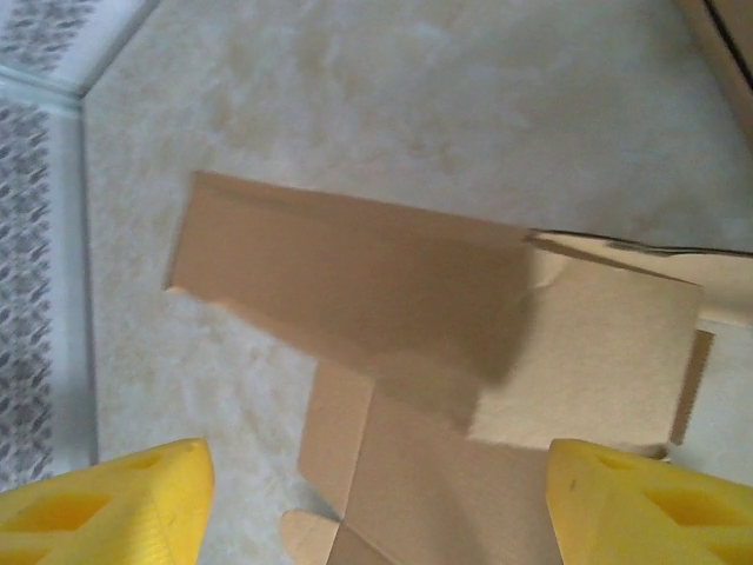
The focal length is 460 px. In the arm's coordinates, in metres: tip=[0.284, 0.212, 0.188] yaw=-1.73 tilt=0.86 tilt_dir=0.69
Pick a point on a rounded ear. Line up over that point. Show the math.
Rounded ear: at (307, 534)
Spot straight below the gripper: (611, 380)
Gap right in the picture ≈ -0.218 m
Gap up in the picture ≈ -0.134 m
Picture right, in the arm's axes = (cos(yaw), sin(yaw)) = (cos(-1.73), sin(-1.73)) = (-0.159, -0.987)
Picture up, in the arm's axes = (-sin(yaw), cos(yaw)) = (0.987, -0.159)
Move = gap right × picture right + gap up × picture up = -0.218 × (-0.159, -0.987) + (-0.134) × (0.987, -0.159) = (-0.098, 0.236) m
New position = tip + move = (0.284, 0.212) + (-0.098, 0.236) = (0.186, 0.448) m
Length of the move = √((-0.098)² + 0.236²) = 0.256 m
Lined up before moving (within 0.02 m)? 0.256 ≥ 0.02, so no
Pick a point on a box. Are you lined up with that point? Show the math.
Box: at (720, 24)
Spot straight below the gripper: (611, 380)
Gap right in the picture ≈ 0.053 m
Gap up in the picture ≈ 0.145 m
Picture right, in the arm's axes = (cos(yaw), sin(yaw)) = (cos(-1.73), sin(-1.73)) = (-0.159, -0.987)
Picture up, in the arm's axes = (-sin(yaw), cos(yaw)) = (0.987, -0.159)
Move = gap right × picture right + gap up × picture up = 0.053 × (-0.159, -0.987) + 0.145 × (0.987, -0.159) = (0.135, -0.075) m
New position = tip + move = (0.284, 0.212) + (0.135, -0.075) = (0.419, 0.137) m
Length of the move = √(0.135² + (-0.075)²) = 0.154 m
Lined up (within 0.02 m)? 0.154 ≥ 0.02, so no
